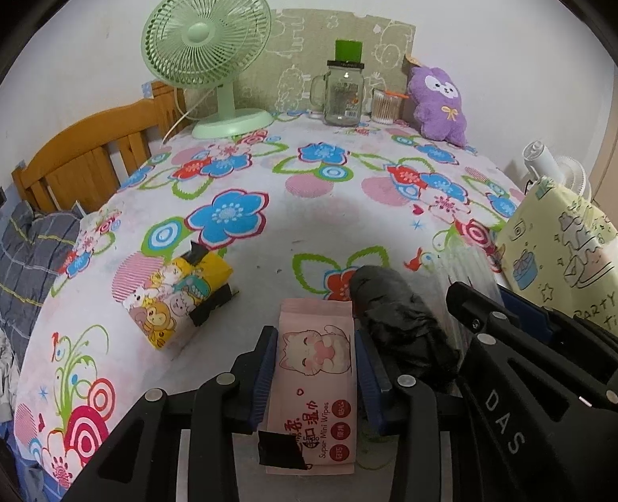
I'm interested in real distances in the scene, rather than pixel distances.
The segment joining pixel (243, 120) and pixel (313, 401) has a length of 47.6 centimetres.
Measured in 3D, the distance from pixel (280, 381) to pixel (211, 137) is 45.0 centimetres.
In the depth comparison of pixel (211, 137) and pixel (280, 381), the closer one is pixel (280, 381).
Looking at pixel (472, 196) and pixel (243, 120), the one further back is pixel (243, 120).
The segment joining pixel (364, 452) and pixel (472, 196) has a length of 32.9 centimetres.
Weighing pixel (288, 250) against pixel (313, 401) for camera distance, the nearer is pixel (313, 401).
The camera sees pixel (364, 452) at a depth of 9.3 centimetres.
